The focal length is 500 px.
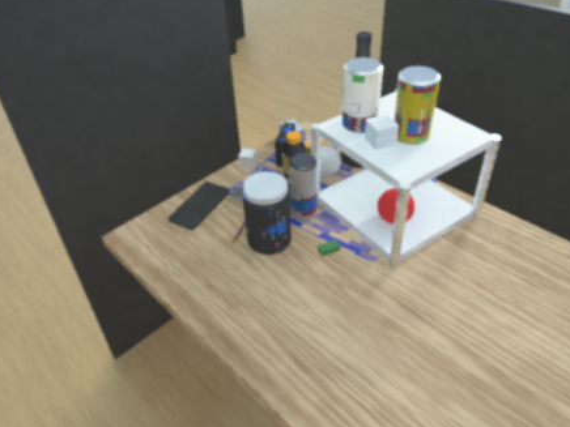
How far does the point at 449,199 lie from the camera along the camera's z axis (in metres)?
1.018

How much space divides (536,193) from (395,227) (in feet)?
2.148

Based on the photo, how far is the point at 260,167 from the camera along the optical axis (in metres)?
1.139

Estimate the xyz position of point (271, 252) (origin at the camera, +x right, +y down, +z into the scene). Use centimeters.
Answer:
(-2.6, 7.2, 93.2)

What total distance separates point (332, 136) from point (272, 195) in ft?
0.532

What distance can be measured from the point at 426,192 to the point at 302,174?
0.282m

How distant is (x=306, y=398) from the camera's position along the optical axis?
2.400 ft

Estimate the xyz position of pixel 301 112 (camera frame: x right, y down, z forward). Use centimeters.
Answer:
(9.5, -59.0, 286.6)

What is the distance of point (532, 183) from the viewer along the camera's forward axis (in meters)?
1.297

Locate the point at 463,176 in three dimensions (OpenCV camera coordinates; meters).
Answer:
(0.511, -0.107, 1.442)

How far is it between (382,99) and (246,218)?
371 mm

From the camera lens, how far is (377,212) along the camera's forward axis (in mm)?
996

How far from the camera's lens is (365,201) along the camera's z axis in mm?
1021

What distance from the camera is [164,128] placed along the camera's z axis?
1380 mm

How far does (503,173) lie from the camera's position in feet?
4.398

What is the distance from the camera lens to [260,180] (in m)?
0.886

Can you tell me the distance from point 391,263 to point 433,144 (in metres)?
0.223
